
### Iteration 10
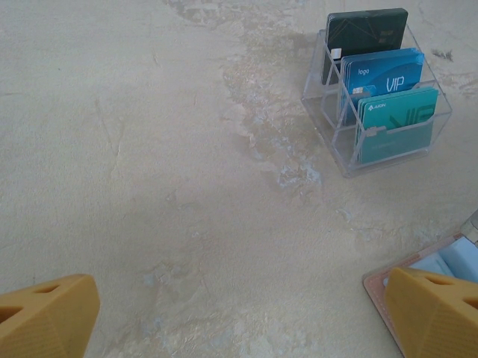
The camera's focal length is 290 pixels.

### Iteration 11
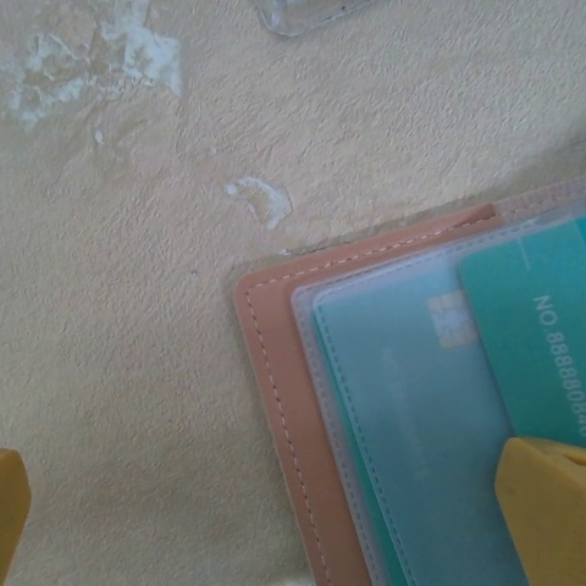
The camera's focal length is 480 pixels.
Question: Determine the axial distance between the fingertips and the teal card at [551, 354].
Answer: 0.8 cm

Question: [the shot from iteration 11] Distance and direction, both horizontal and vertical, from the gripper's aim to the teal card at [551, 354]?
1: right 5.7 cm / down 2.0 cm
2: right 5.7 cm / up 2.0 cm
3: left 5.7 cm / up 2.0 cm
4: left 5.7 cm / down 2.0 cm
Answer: 2

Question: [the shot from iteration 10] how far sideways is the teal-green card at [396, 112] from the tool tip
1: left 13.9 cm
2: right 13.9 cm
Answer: 2

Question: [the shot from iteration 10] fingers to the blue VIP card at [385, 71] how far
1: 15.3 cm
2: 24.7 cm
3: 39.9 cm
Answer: 2

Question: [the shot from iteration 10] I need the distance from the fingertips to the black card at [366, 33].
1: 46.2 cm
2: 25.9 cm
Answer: 2

